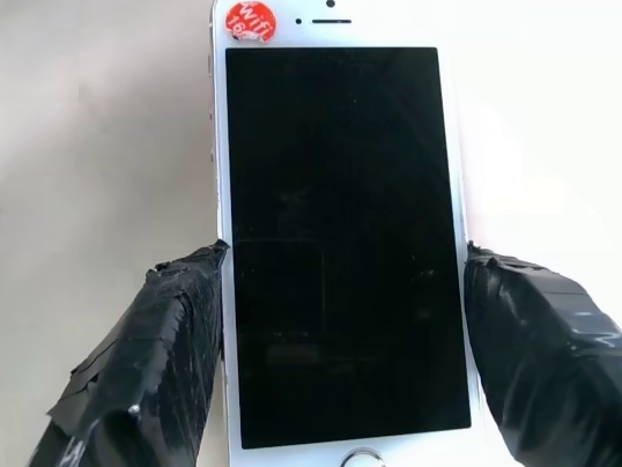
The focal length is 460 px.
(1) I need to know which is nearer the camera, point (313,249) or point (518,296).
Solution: Point (518,296) is closer to the camera.
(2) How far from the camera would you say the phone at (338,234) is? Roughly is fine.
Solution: 0.10 m or so.
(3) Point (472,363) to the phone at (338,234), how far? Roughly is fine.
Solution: Estimated: 0.04 m.
